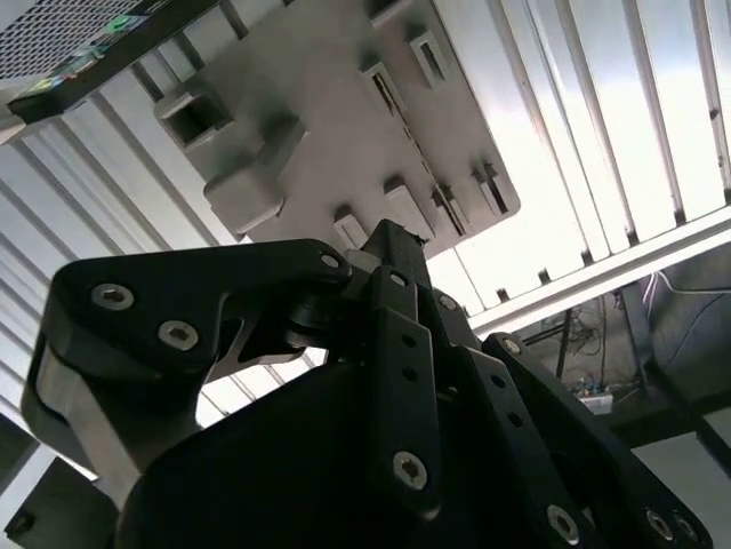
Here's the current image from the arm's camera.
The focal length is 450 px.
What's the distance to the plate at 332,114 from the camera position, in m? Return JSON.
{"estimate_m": 0.333}
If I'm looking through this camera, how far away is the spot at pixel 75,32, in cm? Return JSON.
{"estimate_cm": 24.1}
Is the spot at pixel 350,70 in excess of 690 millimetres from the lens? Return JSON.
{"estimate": false}
